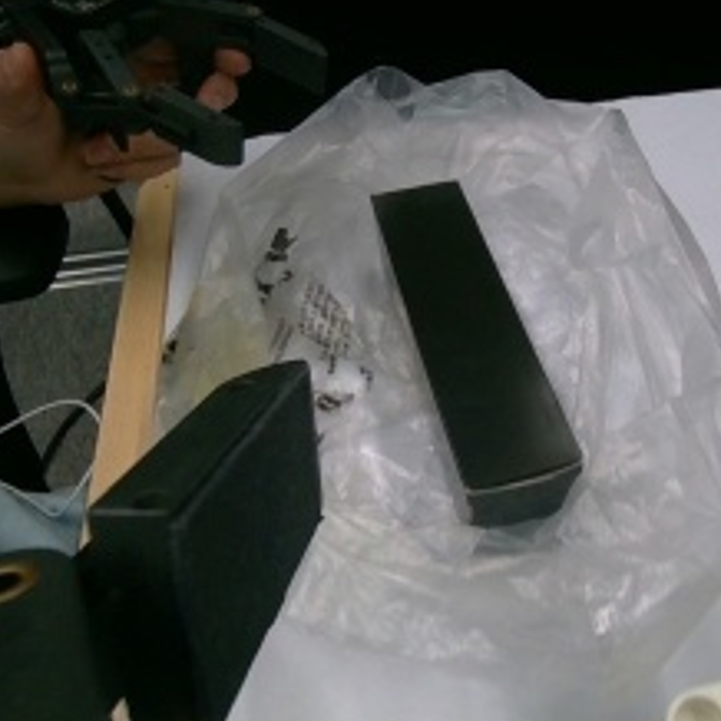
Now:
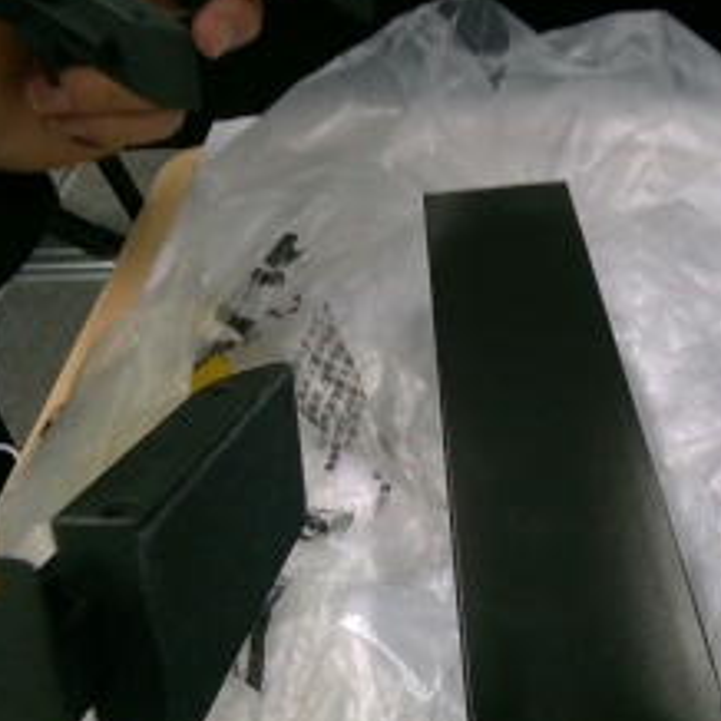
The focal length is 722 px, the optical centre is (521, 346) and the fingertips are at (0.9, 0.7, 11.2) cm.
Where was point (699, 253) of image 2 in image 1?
[545, 216]
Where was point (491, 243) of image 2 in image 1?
[417, 223]
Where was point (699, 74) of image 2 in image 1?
[531, 107]
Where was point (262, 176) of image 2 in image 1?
[262, 193]
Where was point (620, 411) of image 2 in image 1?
[512, 322]
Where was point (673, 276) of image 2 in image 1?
[530, 233]
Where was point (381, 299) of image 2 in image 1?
[345, 264]
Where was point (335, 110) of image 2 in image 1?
[310, 148]
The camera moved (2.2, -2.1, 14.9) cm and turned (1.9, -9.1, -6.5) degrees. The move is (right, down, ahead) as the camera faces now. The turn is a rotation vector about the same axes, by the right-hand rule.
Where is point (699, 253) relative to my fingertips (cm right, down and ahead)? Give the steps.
Match in image 1: (545, 216)
Lens distortion: small
With the camera's turn undone = (545, 216) rotated by (-1.9, 9.1, 6.5) degrees = (674, 248)
Parallax in x = 674 - 699 = -25 px
Pixels from centre = 674 - 521 = 153 px
Depth = (focal length * move right - pixels from centre * move ahead) / parallax = (722 * 2.2 - 153 * 14.9) / (-25) = (1588.4 - 2279.7) / (-25) = -691.3 / (-25) = 27.7 cm
Right of the camera = (x - centre x) * depth / focal length = (699 - 521) * 27.7 / 722 = 6.8 cm
Down from the camera = (y - centre y) * depth / focal length = (253 - 346) * 27.7 / 722 = -3.6 cm
Offset = (right, down, depth) - fingertips = (6.8, -3.6, 27.7) - (0.9, 0.7, 11.2) = (5.9, -4.3, 16.5) cm
Between the fingers? no
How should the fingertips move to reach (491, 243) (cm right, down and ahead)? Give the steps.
Match in image 1: (417, 223)
Lens distortion: small
With the camera's turn undone = (417, 223) rotated by (-1.9, 9.1, 6.5) degrees = (545, 244)
Parallax in x = 545 - 491 = 54 px
Pixels from centre = 545 - 521 = 24 px
Depth = (focal length * move right - pixels from centre * move ahead) / parallax = (722 * 2.2 - 24 * 14.9) / 54 = (1588.4 - 357.6) / 54 = 1230.8 / 54 = 22.8 cm
Right of the camera = (x - centre x) * depth / focal length = (491 - 521) * 22.8 / 722 = -0.9 cm
Down from the camera = (y - centre y) * depth / focal length = (243 - 346) * 22.8 / 722 = -3.3 cm
Offset = (right, down, depth) - fingertips = (-0.9, -3.3, 22.8) - (0.9, 0.7, 11.2) = (-1.8, -4.0, 11.6) cm
Between the fingers? no
